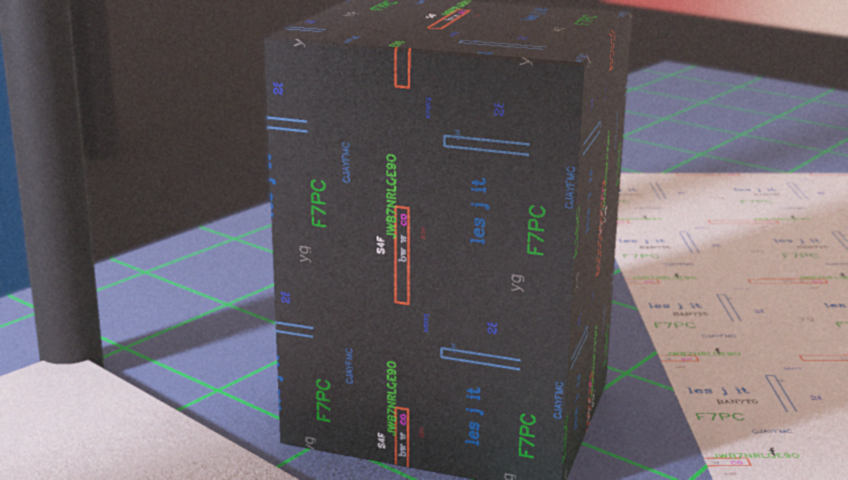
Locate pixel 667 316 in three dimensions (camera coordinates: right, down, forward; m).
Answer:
(0.089, 0.028, 0.451)

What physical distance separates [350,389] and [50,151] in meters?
0.12

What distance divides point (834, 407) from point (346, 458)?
155 millimetres

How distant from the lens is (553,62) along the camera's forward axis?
0.980 ft

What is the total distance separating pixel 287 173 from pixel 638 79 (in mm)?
490

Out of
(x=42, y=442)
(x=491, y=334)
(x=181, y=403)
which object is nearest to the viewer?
(x=491, y=334)

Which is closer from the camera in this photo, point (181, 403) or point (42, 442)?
point (42, 442)

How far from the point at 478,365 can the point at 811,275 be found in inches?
8.17

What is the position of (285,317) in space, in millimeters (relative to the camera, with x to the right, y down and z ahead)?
(-39, 22, 349)

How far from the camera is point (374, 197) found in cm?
32.7

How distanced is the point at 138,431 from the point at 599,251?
14.3 cm

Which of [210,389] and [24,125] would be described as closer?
[24,125]

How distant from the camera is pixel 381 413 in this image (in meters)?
0.35

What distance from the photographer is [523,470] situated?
341 millimetres

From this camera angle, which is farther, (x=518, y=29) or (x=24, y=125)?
(x=24, y=125)

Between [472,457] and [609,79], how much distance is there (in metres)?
0.11

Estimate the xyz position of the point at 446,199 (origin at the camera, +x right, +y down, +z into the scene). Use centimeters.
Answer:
(0.6, -1.1, 32.0)

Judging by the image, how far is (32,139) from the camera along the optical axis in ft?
1.21

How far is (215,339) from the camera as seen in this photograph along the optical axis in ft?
1.41

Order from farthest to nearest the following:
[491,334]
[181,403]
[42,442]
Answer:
[181,403] → [42,442] → [491,334]

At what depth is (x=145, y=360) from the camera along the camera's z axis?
41.5 centimetres

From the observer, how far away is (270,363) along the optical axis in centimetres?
41.4

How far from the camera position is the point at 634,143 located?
65.3cm
